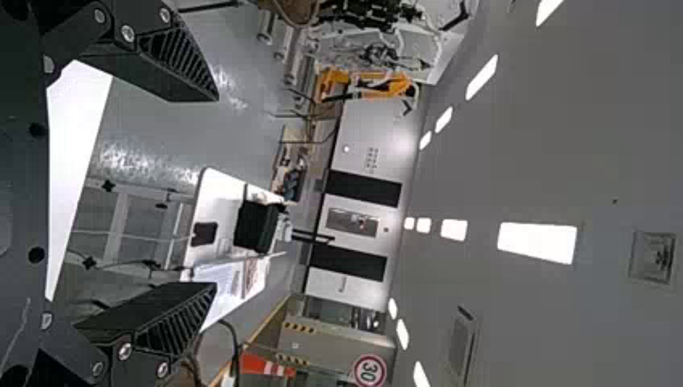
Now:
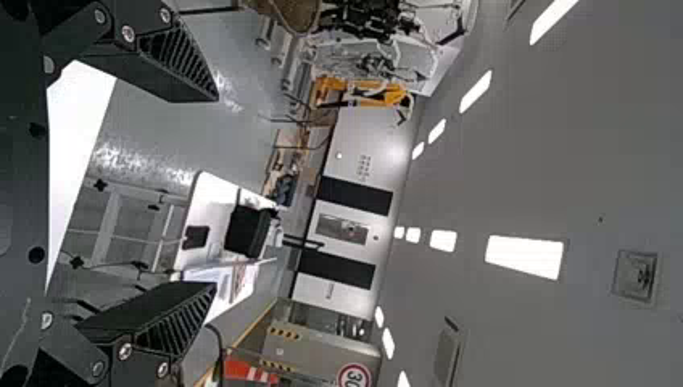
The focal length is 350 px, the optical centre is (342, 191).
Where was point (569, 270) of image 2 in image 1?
[582, 254]
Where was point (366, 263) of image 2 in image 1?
[377, 255]
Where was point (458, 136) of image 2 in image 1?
[465, 123]
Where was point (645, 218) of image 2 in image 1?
[661, 198]
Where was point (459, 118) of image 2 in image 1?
[466, 105]
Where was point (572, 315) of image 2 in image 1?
[588, 299]
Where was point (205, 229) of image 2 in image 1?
[213, 226]
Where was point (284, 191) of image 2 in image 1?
[292, 186]
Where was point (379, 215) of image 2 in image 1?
[389, 207]
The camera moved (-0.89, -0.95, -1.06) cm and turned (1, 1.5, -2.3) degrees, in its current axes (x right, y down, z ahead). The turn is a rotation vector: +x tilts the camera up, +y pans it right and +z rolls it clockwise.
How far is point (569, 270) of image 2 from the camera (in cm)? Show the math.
Match in image 1: (582, 254)
Lens distortion: small
Without the rotation = (582, 254) rotated by (-1, -1.5, 2.3) degrees = (567, 268)
Disparity in x = 567 - 569 = -2 px, too small to triangulate
Depth ≈ 229.4 cm
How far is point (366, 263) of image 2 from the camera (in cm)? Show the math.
Match in image 1: (377, 255)
Lens distortion: small
Without the rotation = (377, 255) rotated by (-1, -1.5, 2.3) degrees = (365, 262)
Disparity in x = 365 - 366 = -1 px, too small to triangulate
Depth ≈ 908.8 cm
